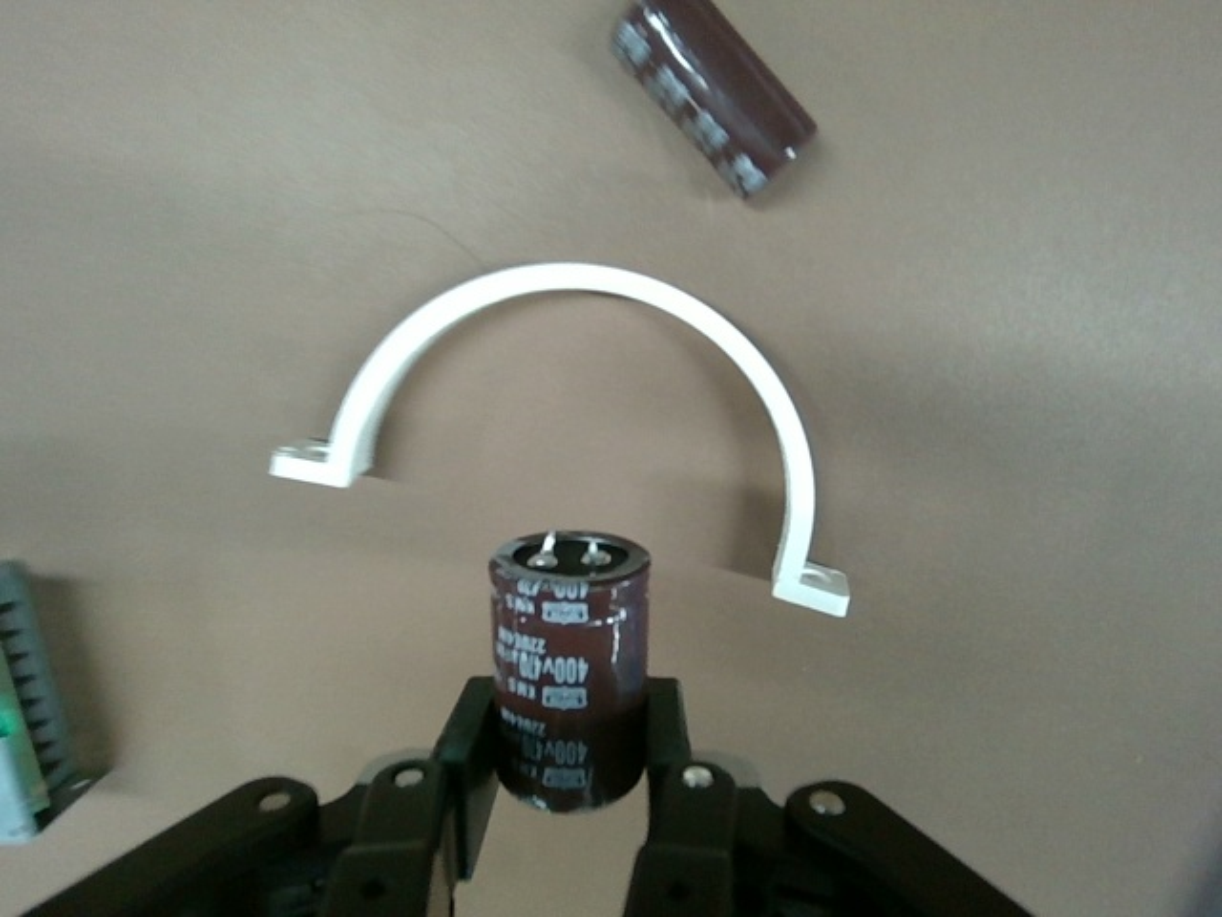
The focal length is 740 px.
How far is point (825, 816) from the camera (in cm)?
10.6
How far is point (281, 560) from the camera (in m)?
0.280
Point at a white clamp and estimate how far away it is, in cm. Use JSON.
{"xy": [333, 463], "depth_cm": 24.3}
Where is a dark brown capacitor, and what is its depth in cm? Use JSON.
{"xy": [684, 52], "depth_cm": 20.6}
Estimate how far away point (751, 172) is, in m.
0.215
